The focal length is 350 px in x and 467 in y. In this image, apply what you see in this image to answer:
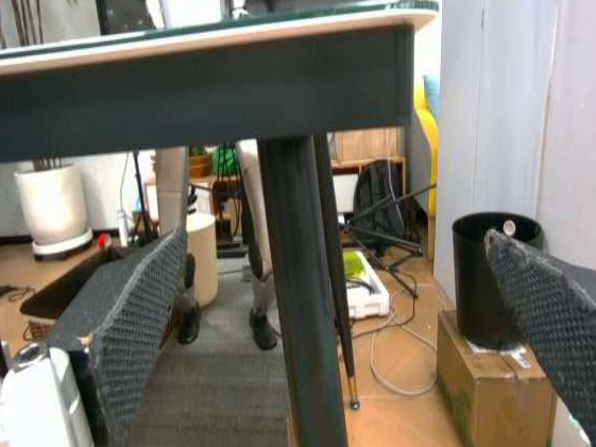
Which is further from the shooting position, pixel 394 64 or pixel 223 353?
pixel 223 353

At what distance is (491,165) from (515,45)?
28.6 centimetres

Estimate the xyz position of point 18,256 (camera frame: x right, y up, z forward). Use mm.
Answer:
(-2131, -189, 2612)

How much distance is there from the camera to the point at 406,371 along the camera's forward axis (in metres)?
1.223

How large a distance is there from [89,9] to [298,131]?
2.794 metres

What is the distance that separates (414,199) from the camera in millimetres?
2131

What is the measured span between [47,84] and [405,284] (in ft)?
5.412

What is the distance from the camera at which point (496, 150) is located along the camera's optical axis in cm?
111.6

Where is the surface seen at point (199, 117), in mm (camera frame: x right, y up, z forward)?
(-60, 49, 211)

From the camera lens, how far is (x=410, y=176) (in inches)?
83.68

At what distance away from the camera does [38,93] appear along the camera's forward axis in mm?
215

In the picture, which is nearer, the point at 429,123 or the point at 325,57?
the point at 325,57

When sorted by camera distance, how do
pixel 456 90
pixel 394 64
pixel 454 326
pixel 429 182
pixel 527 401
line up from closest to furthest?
pixel 394 64
pixel 527 401
pixel 454 326
pixel 456 90
pixel 429 182

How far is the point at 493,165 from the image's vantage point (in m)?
1.142

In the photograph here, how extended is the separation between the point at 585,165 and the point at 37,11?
3040 millimetres

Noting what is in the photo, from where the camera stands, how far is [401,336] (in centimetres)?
139.1

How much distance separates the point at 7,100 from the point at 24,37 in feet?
9.315

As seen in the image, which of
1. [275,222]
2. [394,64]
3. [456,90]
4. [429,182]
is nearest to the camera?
[394,64]

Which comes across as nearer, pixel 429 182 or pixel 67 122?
pixel 67 122

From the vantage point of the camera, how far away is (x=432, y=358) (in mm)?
1269

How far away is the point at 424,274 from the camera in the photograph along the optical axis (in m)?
1.820

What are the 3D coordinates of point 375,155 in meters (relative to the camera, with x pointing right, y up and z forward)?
(0.497, 0.329, 2.201)
